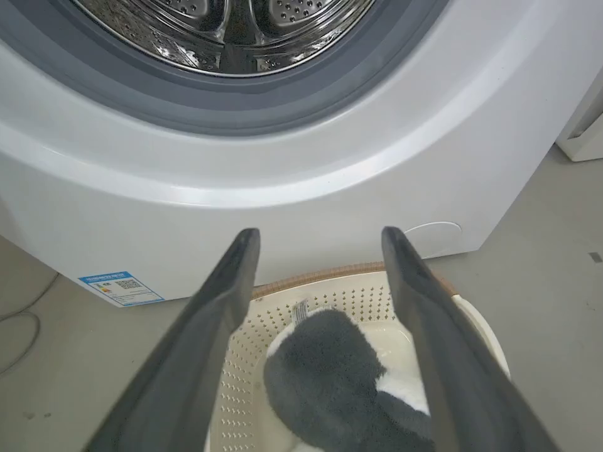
(1) Ranking point (50, 22) and point (491, 272) by distance from the camera, which comes out farther?
Solution: point (491, 272)
(2) Ranking point (4, 186) and point (146, 276) by distance from the camera, which comes out farther?
Solution: point (146, 276)
(3) Ranking point (513, 346) and point (85, 232) by distance from the camera, which comes out farther?
Solution: point (513, 346)
(4) How far does the camera sit from point (65, 294)?
Solution: 59.1 cm
